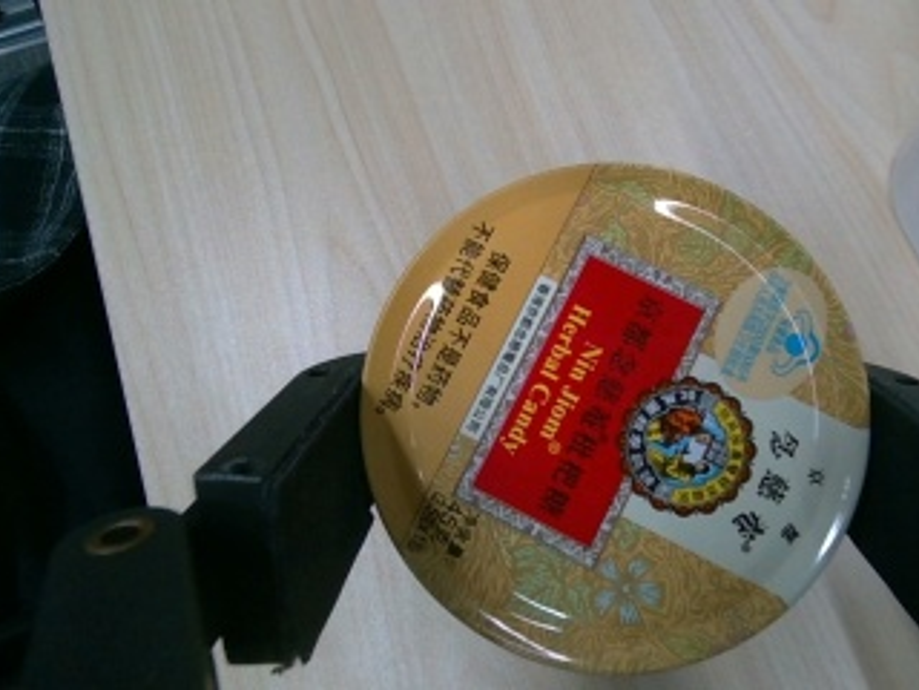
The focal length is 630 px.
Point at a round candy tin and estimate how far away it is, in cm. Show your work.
Pixel: (618, 398)
Edges: (363, 418), (865, 418)
Apparent size = 865 - 363 = 502 px
Actual size ~ 6.6 cm
Depth = focal length * actual size / apparent size = 630 * 6.6 / 502 = 8.3 cm
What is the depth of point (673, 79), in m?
0.192
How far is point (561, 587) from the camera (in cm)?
7.9
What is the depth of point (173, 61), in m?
0.202
